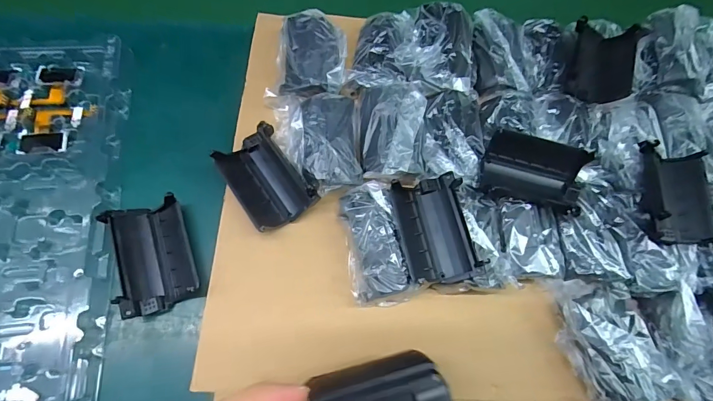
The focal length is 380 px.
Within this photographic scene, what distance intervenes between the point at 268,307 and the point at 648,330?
0.25 meters

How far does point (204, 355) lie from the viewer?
0.751ft

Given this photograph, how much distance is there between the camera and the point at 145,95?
11.99 inches

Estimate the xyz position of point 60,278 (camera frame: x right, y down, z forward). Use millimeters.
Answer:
(-191, 50, 243)

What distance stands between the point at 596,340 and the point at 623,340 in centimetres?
1.7

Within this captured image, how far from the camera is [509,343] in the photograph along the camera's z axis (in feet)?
0.83

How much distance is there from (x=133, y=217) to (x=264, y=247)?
0.299ft

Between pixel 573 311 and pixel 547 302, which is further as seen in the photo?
pixel 547 302

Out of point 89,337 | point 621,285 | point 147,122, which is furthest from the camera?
point 147,122

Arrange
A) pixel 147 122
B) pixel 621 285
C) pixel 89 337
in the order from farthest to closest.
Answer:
1. pixel 147 122
2. pixel 621 285
3. pixel 89 337

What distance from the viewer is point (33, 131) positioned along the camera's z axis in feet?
0.91

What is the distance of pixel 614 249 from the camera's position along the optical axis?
10.37 inches

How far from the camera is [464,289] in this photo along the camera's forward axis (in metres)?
0.25

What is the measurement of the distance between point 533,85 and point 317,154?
0.633ft

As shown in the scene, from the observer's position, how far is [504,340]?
0.837 ft

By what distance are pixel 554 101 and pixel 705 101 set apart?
0.452 ft

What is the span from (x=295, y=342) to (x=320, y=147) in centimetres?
12.9

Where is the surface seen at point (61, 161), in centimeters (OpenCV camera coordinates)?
(-20.9, -2.8, 26.6)

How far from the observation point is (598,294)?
0.25 meters

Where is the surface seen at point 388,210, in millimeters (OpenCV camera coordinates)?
(21, 6, 250)

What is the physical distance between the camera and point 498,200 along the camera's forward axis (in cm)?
26.9

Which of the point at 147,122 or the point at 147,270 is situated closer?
the point at 147,270
